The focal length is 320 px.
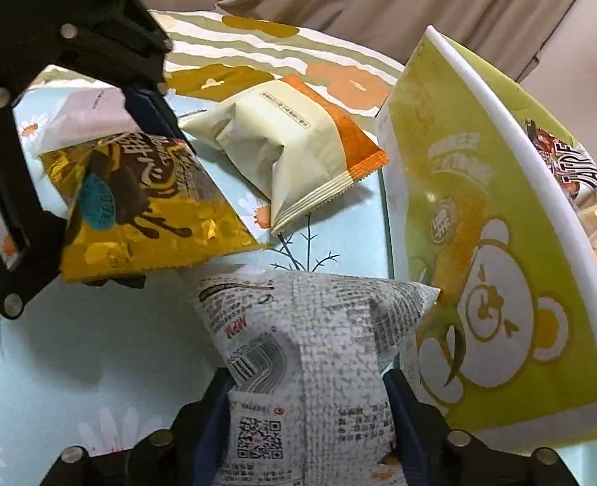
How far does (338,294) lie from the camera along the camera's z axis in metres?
0.108

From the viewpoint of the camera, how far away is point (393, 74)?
0.955 meters

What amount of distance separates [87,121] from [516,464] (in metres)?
0.305

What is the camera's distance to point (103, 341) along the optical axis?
144 millimetres

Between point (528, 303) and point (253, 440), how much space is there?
0.107m

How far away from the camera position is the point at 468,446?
0.062 metres

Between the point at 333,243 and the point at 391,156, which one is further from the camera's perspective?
the point at 391,156

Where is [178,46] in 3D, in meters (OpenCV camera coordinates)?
(-0.335, -0.571, 0.731)

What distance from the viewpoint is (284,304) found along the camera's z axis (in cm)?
10.7

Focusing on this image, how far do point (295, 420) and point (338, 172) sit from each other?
0.535 ft

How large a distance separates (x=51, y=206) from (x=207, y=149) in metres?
0.128

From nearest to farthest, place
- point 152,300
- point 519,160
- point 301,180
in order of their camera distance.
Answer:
point 519,160 < point 152,300 < point 301,180

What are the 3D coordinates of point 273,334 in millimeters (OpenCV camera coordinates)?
(-8, 29, 98)

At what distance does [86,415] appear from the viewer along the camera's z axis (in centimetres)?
11.9

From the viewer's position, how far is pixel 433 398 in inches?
5.18

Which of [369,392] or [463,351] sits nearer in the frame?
[369,392]

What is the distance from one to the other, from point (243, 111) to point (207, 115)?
1.10 inches

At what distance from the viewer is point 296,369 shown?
0.290 ft

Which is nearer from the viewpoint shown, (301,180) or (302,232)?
(301,180)

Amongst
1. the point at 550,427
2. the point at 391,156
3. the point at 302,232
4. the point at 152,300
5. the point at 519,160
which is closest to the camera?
the point at 550,427

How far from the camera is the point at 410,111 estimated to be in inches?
8.97

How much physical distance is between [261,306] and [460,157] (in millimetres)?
130

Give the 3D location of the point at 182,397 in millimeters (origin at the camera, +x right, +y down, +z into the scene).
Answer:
(-61, 77, 141)
